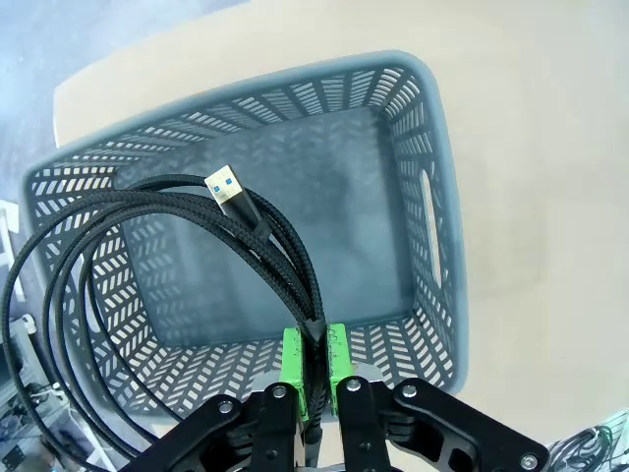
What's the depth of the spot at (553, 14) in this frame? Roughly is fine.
267 mm.
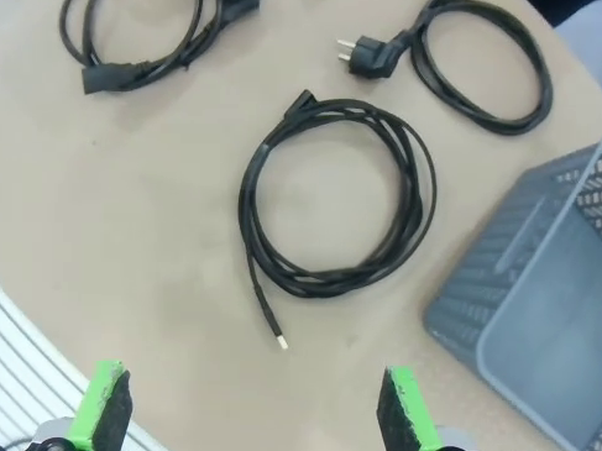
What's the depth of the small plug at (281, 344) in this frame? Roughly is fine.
364 mm.
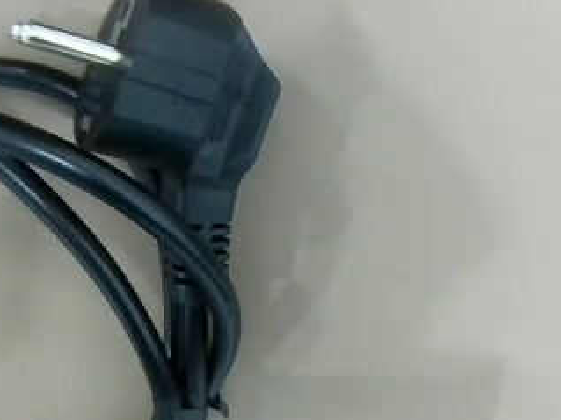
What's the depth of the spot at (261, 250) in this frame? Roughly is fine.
157 mm.
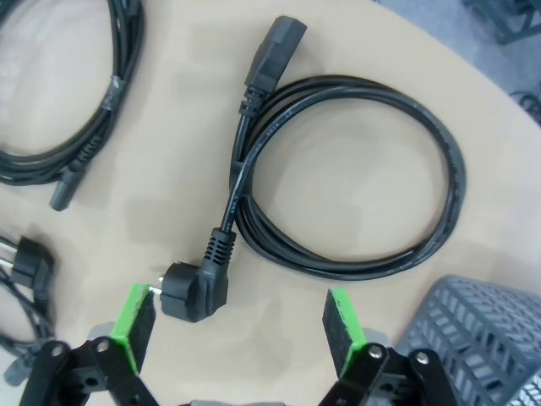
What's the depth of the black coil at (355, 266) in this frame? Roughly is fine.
207 mm.
